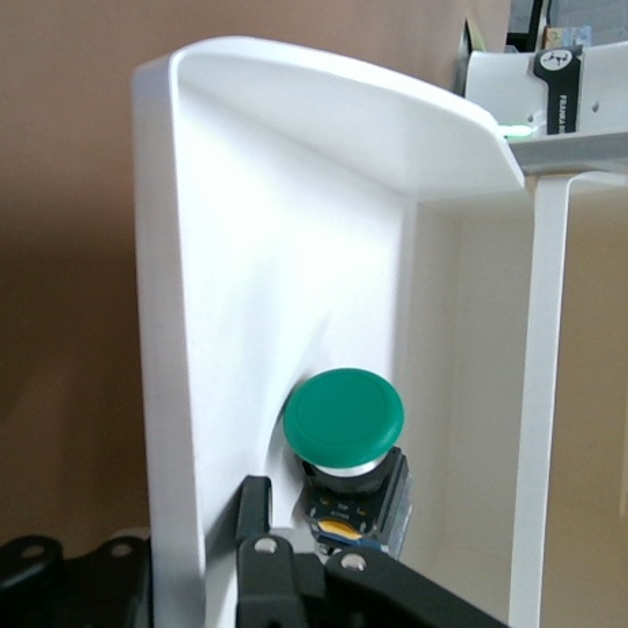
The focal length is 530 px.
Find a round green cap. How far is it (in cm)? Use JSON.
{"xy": [346, 413], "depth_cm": 16.8}
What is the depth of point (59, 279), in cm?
19.5
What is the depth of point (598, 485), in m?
0.492
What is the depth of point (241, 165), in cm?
14.7
